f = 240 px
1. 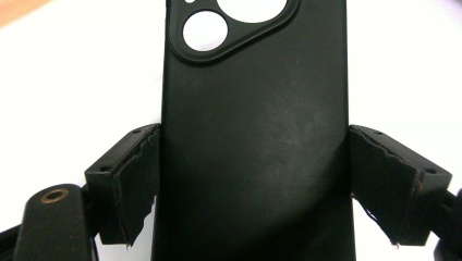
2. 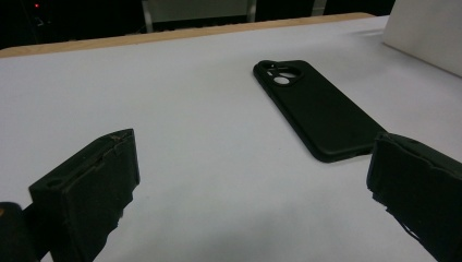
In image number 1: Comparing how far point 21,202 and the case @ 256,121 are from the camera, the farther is point 21,202.
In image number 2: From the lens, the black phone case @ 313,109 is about 23.1 centimetres away.
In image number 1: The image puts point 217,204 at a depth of 8.5 centimetres.
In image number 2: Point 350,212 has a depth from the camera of 16.0 centimetres.
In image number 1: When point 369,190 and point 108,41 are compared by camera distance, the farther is point 108,41.
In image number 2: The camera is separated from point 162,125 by 21.8 centimetres.
